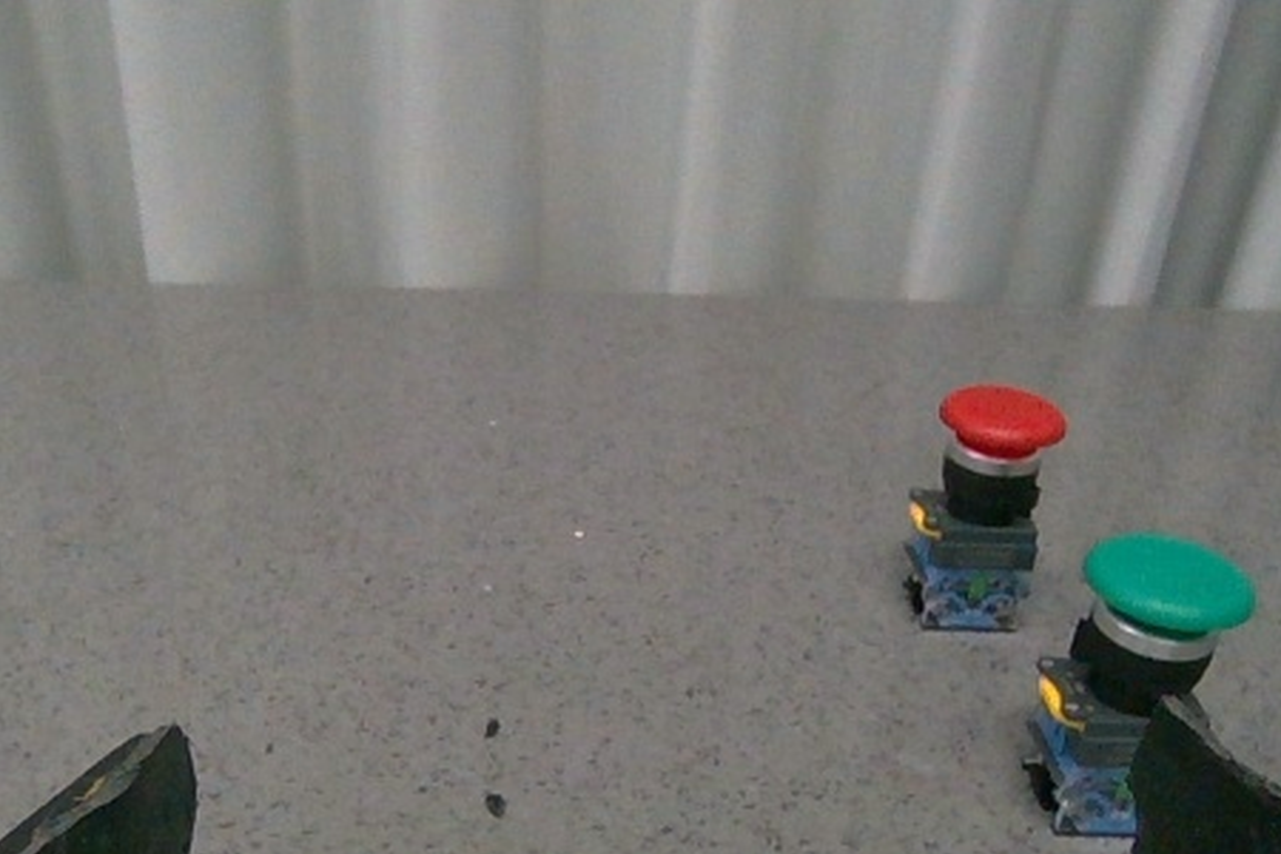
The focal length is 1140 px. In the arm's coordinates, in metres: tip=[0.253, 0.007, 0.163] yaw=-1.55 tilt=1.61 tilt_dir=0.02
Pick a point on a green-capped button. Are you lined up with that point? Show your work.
Green-capped button: pixel (1165, 584)
Where the gripper would land, going straight down: below the image
Offset right in the image ~ 0.144 m
Offset up in the image ~ 0.153 m
Image right, in the arm's axes = (cos(yaw), sin(yaw)) = (cos(-1.55), sin(-1.55)) = (0.021, -1.000)
Image up, in the arm's axes = (-sin(yaw), cos(yaw)) = (1.000, 0.021)
Move = offset right * image right + offset up * image up = 0.144 * (0.021, -1.000) + 0.153 * (1.000, 0.021) = (0.156, -0.141) m
Target = tip + move = (0.253, 0.007) + (0.156, -0.141) = (0.409, -0.134) m
Length of the move = sqrt(0.156**2 + (-0.141)**2) = 0.210 m
Lined up (within 0.02 m)? 0.210 >= 0.02, so no
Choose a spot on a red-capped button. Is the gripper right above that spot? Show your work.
Red-capped button: pixel (1006, 417)
Where the gripper would land, going straight down: below the image
Offset right in the image ~ 0.139 m
Offset up in the image ~ 0.246 m
Image right, in the arm's axes = (cos(yaw), sin(yaw)) = (cos(-1.55), sin(-1.55)) = (0.021, -1.000)
Image up, in the arm's axes = (-sin(yaw), cos(yaw)) = (1.000, 0.021)
Move = offset right * image right + offset up * image up = 0.139 * (0.021, -1.000) + 0.246 * (1.000, 0.021) = (0.249, -0.134) m
Target = tip + move = (0.253, 0.007) + (0.249, -0.134) = (0.502, -0.127) m
Length of the move = sqrt(0.249**2 + (-0.134)**2) = 0.283 m
Lined up (within 0.02 m)? 0.283 >= 0.02, so no
